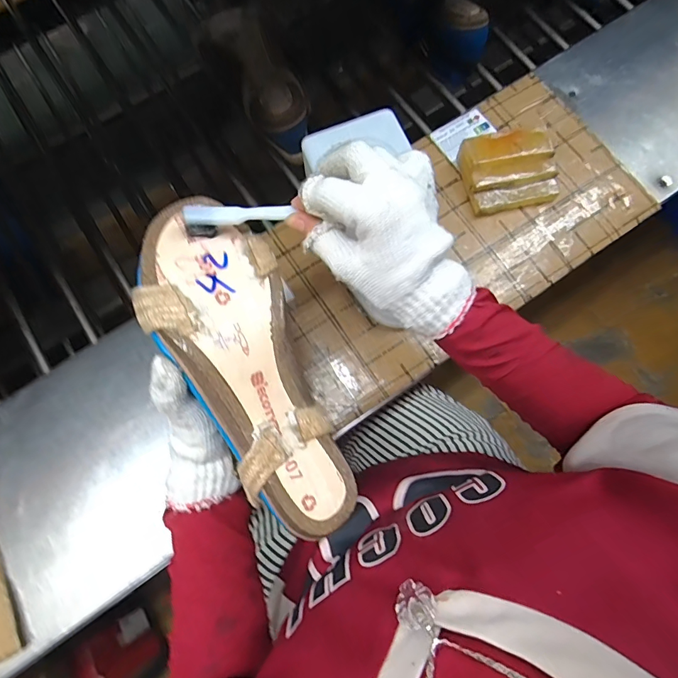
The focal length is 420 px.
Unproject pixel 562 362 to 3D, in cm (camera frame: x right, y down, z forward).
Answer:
(18.5, 1.9, 34.1)

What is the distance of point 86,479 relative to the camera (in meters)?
0.430

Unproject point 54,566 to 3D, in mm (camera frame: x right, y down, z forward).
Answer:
(-276, 220, 415)

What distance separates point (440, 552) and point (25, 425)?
0.441m

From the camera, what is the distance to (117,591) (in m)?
0.407

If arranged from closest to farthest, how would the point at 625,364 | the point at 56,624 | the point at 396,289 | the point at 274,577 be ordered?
the point at 396,289
the point at 56,624
the point at 274,577
the point at 625,364

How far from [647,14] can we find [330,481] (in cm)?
74.0

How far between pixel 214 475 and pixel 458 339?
0.214 meters

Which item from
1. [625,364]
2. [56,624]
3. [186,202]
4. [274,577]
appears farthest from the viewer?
[625,364]

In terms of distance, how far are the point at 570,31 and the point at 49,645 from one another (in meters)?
1.025

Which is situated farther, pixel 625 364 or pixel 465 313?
pixel 625 364

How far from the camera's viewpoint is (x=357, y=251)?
280 millimetres

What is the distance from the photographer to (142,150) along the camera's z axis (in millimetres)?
887

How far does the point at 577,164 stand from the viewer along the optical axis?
1.626 ft

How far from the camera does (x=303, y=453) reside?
0.978 ft

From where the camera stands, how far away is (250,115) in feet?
1.749

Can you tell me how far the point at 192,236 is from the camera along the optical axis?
299 mm

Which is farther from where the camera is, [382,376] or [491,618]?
[382,376]

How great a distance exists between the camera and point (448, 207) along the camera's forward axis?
484mm

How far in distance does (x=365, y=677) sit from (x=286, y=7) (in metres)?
1.425

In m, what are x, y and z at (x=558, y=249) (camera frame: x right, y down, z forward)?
(0.251, -0.103, 0.469)

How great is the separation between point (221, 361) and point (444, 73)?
0.545m

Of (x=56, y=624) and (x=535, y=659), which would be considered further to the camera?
(x=56, y=624)
